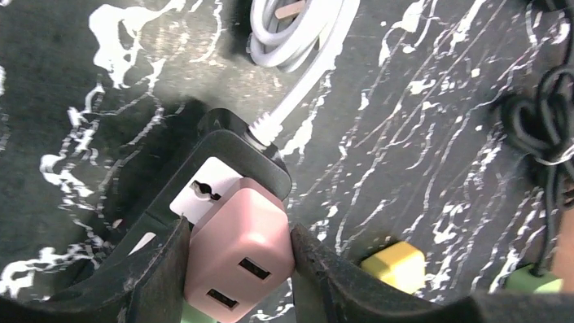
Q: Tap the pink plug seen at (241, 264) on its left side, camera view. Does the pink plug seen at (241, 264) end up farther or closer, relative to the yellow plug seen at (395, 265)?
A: closer
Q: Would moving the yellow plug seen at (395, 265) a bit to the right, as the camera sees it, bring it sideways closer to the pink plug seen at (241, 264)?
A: no
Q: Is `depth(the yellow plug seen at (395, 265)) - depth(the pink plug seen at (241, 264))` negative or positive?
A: positive
